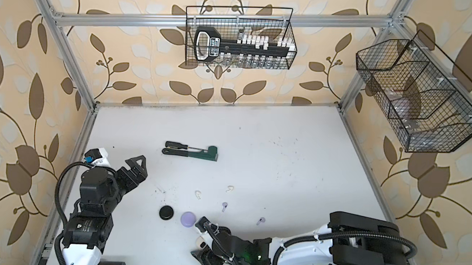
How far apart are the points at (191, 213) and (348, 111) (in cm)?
88.5
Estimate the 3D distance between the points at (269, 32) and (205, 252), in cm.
76.4
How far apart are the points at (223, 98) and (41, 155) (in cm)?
77.2
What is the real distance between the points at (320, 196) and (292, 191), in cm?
9.6
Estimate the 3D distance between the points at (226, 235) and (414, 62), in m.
0.77
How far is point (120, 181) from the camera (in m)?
0.67
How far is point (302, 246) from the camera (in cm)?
52.9
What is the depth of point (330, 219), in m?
0.50
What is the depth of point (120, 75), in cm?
114.3
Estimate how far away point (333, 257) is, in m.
0.46
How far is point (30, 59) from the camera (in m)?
0.83
